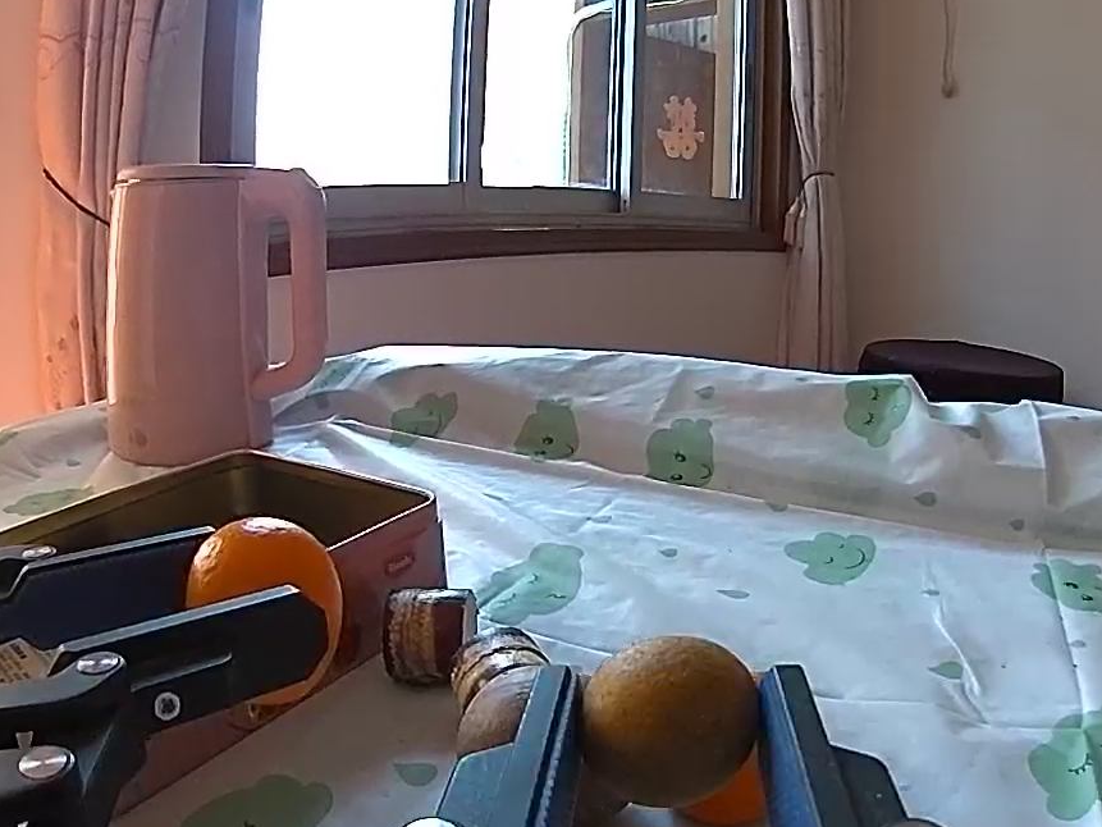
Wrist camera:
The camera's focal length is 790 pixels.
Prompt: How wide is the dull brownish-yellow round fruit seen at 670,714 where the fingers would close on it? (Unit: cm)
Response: 2.5 centimeters

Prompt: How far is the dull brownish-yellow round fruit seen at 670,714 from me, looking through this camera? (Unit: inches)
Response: 4.1 inches

